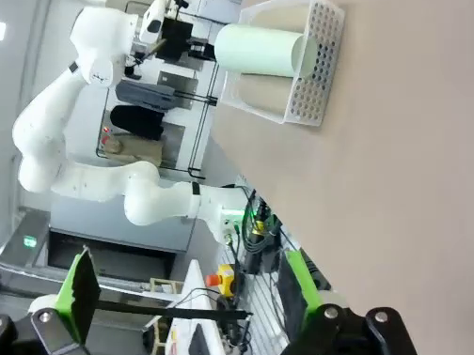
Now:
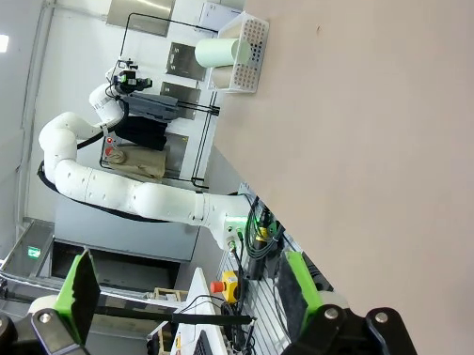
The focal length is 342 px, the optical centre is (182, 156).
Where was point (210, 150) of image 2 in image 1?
[206, 141]
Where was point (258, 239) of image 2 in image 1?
[254, 232]
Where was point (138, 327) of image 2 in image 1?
[134, 318]
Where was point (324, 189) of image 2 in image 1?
[326, 185]
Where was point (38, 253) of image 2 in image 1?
[34, 242]
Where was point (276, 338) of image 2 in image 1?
[272, 333]
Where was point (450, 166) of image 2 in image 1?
[459, 167]
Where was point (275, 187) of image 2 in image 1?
[274, 181]
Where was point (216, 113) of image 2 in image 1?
[214, 103]
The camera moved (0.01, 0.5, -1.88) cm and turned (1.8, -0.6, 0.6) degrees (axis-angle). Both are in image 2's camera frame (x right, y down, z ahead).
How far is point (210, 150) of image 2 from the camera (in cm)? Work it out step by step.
Same point in image 1: (206, 141)
Lens distortion: small
Corrected for the turn = (206, 141) rotated by (-1.8, 0.6, -0.6) degrees = (209, 151)
Shift in x = 209 - 210 = -1 px, too small to triangulate
Depth by eye ≈ 425.7 cm
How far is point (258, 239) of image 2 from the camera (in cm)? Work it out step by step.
Same point in image 1: (254, 232)
Lens distortion: small
Corrected for the turn = (254, 232) rotated by (-1.8, 0.6, -0.6) degrees = (259, 243)
Shift in y = 243 - 239 = 4 px, too small to triangulate
Depth by eye ≈ 93.2 cm
